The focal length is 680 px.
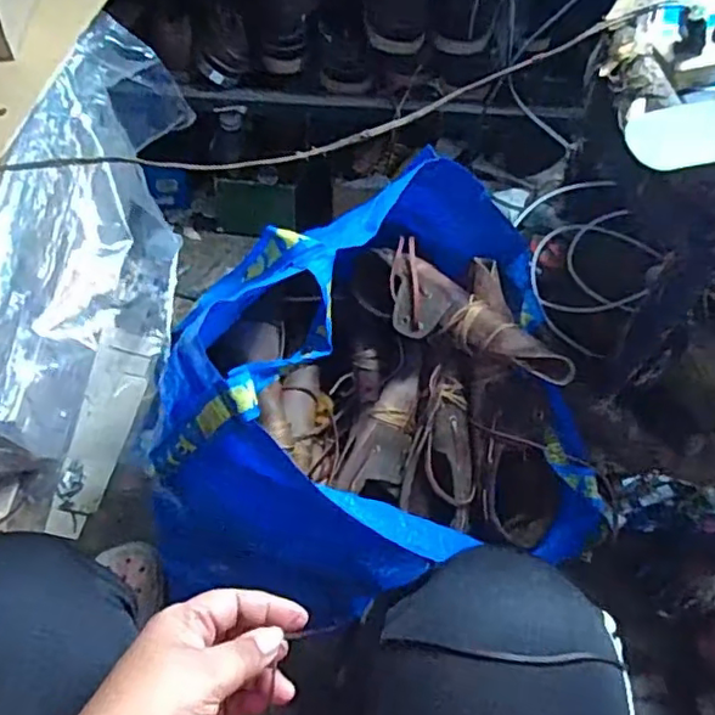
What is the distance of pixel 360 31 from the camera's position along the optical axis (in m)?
0.84

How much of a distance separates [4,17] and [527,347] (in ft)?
1.75

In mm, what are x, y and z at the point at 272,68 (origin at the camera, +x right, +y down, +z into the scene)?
(-112, -382, 885)

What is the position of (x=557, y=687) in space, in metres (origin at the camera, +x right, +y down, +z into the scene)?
(0.110, 0.181, 0.377)

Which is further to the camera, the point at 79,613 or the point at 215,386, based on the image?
the point at 215,386

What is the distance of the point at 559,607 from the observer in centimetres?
39.0

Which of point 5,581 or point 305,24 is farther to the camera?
point 305,24

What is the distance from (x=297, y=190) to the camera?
101.0 cm

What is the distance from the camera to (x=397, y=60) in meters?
0.85

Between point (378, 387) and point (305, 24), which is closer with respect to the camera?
point (378, 387)

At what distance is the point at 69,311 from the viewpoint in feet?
1.88

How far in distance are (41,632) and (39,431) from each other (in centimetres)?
27.3

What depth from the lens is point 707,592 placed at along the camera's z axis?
727 mm

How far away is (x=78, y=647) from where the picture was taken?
0.39m

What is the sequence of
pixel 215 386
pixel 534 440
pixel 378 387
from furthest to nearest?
pixel 378 387
pixel 534 440
pixel 215 386

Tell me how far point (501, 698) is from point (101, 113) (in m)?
0.67

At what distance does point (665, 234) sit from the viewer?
18.68 inches

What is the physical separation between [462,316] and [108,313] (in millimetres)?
332

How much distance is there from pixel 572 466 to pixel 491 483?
78 mm

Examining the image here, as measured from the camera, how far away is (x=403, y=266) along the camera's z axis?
70.8 centimetres

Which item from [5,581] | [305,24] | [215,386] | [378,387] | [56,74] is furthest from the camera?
[305,24]

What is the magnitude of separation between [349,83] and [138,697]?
77.6 centimetres

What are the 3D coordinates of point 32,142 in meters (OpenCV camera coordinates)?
(-0.277, -0.183, 0.571)
